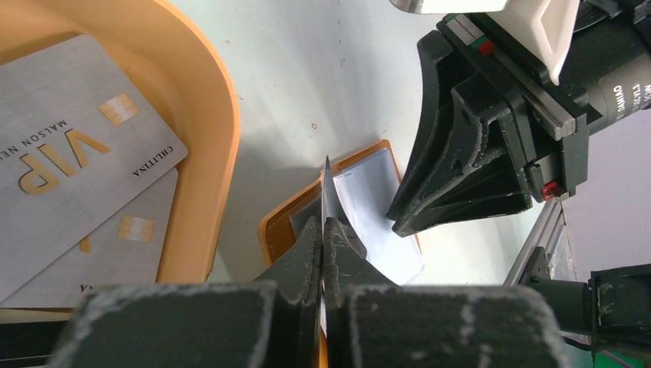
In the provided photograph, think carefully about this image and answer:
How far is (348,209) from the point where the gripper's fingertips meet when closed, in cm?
5.4

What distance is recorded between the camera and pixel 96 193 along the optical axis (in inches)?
4.44

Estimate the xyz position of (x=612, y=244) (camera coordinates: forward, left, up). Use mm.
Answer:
(631, -550, -114)

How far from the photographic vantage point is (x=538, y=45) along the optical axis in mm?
108

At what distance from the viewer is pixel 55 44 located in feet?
0.366

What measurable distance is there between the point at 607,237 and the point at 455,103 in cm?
71.0

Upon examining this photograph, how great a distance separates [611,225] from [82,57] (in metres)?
0.814

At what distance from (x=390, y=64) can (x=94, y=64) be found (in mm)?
215

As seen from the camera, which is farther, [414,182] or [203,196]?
[414,182]

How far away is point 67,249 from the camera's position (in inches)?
4.18

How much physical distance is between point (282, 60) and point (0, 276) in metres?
0.156

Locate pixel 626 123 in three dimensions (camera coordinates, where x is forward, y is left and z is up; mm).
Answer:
(555, -507, 105)

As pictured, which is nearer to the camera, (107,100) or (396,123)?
(107,100)

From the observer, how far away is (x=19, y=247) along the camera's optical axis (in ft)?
0.323

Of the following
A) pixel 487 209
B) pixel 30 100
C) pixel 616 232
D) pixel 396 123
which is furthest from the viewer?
pixel 616 232

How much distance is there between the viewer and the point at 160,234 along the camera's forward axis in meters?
0.126

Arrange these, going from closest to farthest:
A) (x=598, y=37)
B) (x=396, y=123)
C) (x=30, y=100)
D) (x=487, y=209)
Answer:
(x=30, y=100) → (x=598, y=37) → (x=487, y=209) → (x=396, y=123)

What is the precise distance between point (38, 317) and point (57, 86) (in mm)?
75

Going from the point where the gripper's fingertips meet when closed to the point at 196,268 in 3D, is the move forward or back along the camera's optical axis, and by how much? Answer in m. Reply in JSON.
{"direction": "back", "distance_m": 0.042}

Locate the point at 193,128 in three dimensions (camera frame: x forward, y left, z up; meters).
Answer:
(0.137, 0.056, 0.024)

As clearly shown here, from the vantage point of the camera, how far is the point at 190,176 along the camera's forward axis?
134 millimetres

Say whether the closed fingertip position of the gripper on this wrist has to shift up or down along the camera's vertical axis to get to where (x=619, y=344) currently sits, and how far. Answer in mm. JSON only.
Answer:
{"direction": "down", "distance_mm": 149}

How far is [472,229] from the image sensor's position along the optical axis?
1.158 ft

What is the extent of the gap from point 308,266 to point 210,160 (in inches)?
2.40

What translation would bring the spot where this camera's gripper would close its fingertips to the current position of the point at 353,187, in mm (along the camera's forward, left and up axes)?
(59, -18, 16)

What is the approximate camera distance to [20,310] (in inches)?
3.91
